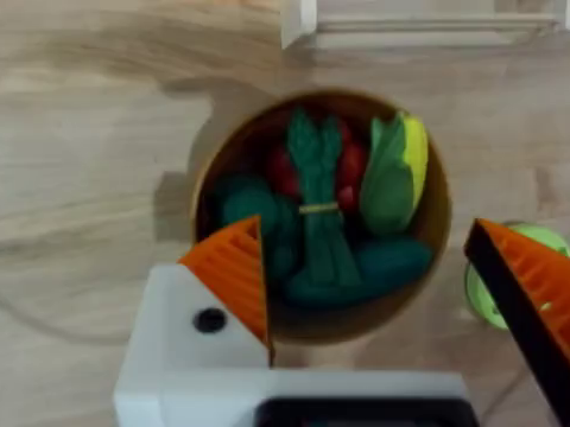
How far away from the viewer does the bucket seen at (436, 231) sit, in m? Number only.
0.243
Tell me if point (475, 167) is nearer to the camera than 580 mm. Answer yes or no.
Yes
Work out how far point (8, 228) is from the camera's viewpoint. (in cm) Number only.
27.2
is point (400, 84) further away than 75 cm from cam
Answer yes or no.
No
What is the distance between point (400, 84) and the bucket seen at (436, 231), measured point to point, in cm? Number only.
12.8
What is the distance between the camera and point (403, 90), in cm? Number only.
32.1
